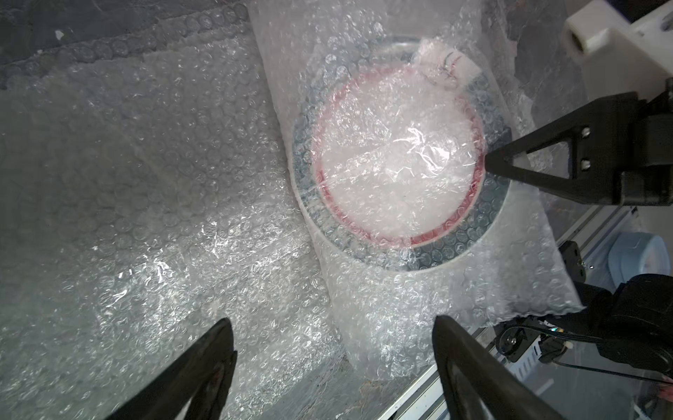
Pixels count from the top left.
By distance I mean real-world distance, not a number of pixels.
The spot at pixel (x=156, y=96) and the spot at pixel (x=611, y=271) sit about 70.4 centimeters from each other.
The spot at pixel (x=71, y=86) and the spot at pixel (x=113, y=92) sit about 2.3 centimeters from each other.
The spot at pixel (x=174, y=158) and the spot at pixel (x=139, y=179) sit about 2.8 centimeters from each other.
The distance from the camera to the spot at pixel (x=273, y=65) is 20.4 centimeters.
